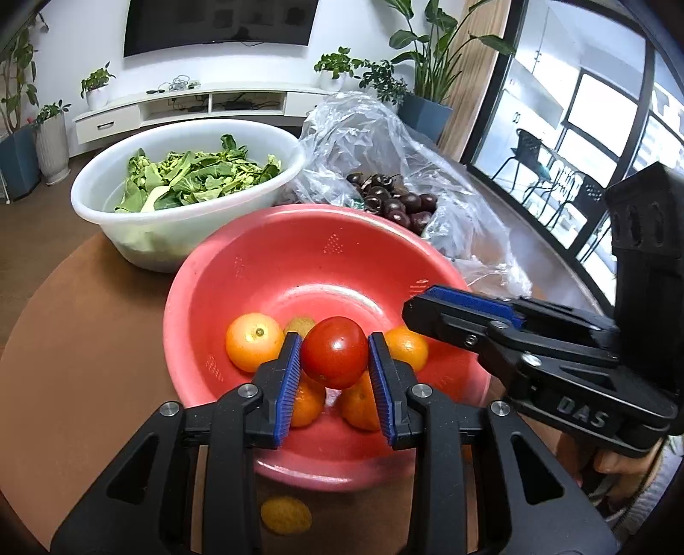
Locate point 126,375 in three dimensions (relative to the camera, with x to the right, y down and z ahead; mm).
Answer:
(-146, 72, 133)

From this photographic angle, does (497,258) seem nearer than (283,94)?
Yes

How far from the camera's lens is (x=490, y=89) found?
1.69m

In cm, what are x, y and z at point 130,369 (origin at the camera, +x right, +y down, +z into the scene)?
(-14.4, 6.8, 13.7)

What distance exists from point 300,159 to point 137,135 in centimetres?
22.2

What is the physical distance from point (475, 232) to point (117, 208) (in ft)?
1.32

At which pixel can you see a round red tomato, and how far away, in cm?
(334,352), 10.3 cm

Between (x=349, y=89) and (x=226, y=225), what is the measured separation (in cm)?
200.6

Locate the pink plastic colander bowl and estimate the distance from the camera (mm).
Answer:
(265,256), 194 mm

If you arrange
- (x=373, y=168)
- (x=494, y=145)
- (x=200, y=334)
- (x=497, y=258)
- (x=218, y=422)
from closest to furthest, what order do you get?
(x=218, y=422) → (x=200, y=334) → (x=497, y=258) → (x=373, y=168) → (x=494, y=145)

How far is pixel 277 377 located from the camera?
0.284ft

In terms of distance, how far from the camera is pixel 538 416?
0.06 meters

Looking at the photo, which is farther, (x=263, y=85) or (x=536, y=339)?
(x=263, y=85)

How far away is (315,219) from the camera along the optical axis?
0.21m

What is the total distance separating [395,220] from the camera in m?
0.25

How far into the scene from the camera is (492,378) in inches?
7.49

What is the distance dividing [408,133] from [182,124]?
10.81 inches

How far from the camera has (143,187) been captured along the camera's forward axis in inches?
7.84

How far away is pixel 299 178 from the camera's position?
0.22m
